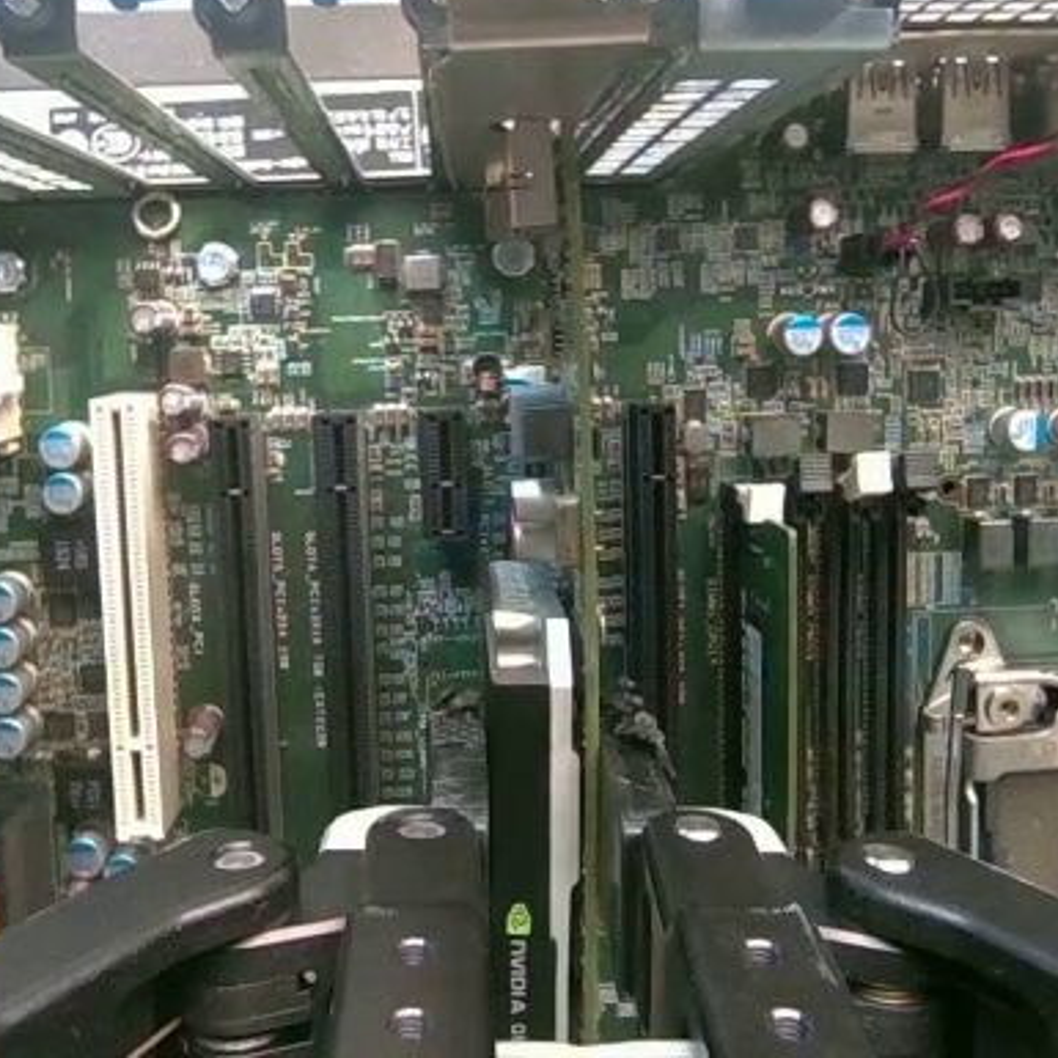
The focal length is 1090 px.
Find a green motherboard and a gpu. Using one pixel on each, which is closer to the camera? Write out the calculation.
Green motherboard: pixel (383, 375), depth ≈ 21.6 cm
Gpu: pixel (529, 726), depth ≈ 14.2 cm
Depths: 14.2 < 21.6
Answer: gpu
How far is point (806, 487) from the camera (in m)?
0.203
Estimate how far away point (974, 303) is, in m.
0.217
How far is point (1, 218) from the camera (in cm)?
21.0
